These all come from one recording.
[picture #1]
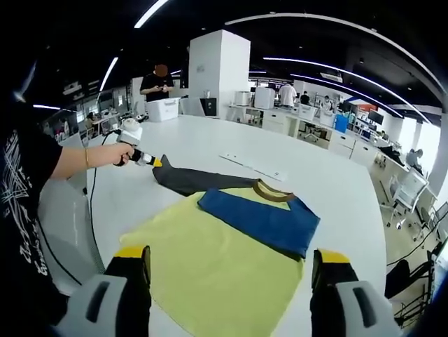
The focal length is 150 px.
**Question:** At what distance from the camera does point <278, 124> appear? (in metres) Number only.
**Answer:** 2.173

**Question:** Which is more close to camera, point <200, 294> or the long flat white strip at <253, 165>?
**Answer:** point <200, 294>

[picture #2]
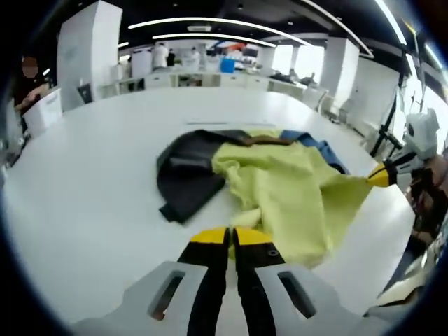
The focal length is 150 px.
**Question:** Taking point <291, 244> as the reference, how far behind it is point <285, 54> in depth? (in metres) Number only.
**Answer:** 4.538

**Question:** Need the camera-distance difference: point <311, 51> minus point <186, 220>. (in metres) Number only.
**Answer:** 3.435

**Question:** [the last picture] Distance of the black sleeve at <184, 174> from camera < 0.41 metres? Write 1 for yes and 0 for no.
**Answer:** 1

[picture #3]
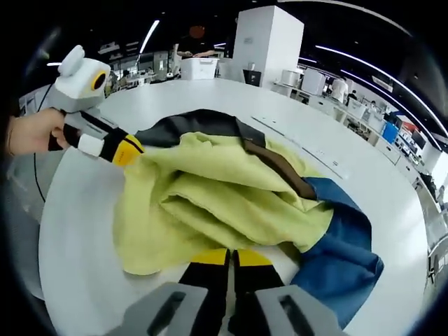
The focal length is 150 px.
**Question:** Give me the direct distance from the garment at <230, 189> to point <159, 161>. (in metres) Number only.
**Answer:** 0.072

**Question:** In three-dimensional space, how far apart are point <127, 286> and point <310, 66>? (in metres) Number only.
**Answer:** 7.095

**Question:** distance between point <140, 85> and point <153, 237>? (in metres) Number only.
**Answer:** 1.572

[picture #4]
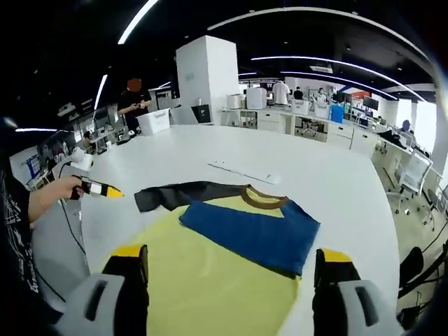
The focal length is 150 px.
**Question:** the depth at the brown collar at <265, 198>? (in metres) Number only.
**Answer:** 0.392

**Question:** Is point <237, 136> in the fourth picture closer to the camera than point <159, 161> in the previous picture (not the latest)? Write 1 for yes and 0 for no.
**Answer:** 0

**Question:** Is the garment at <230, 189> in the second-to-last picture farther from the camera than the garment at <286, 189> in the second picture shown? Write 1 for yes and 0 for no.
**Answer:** 0

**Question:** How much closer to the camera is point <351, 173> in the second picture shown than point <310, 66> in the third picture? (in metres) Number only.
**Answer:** 3.712

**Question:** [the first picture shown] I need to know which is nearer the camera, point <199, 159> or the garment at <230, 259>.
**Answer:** garment at <230, 259>

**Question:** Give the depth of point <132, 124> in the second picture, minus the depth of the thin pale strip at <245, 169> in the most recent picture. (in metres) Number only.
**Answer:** -0.156

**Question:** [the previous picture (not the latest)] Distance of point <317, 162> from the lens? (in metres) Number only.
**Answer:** 0.263

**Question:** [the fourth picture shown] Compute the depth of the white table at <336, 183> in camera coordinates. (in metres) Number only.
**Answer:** 0.426

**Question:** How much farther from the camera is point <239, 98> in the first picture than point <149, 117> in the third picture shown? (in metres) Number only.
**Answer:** 2.053

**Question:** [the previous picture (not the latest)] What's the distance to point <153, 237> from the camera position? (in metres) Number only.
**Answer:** 0.117

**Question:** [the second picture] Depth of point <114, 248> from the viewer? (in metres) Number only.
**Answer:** 0.128

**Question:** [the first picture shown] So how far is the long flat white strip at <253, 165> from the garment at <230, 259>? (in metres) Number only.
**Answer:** 0.392

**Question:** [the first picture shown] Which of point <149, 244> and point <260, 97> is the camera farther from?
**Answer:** point <260, 97>

